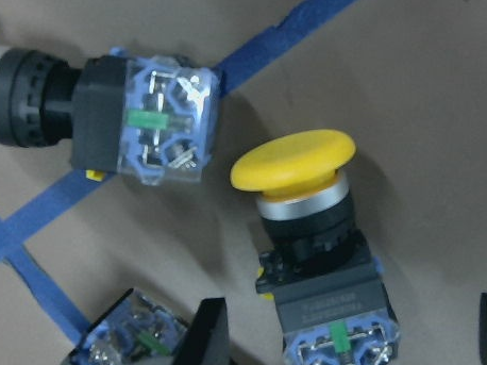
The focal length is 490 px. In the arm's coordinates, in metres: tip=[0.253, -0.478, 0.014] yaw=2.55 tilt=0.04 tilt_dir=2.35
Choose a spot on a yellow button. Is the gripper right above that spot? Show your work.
Yellow button: pixel (296, 164)
Spot straight below the gripper: (350, 313)
Gap right in the image ≈ -0.017 m
Gap up in the image ≈ 0.052 m
Image right, in the arm's axes = (cos(yaw), sin(yaw)) = (cos(2.55), sin(2.55)) = (-0.830, 0.558)
Image up, in the arm's axes = (-sin(yaw), cos(yaw)) = (-0.558, -0.830)
Move = gap right × image right + gap up × image up = -0.017 × (-0.830, 0.558) + 0.052 × (-0.558, -0.830) = (-0.015, -0.053) m
Target = tip + move = (0.253, -0.478) + (-0.015, -0.053) = (0.238, -0.531) m
Distance to move = √((-0.015)² + (-0.053)²) = 0.055 m
Lined up (within 0.02 m)? 0.055 ≥ 0.02, so no
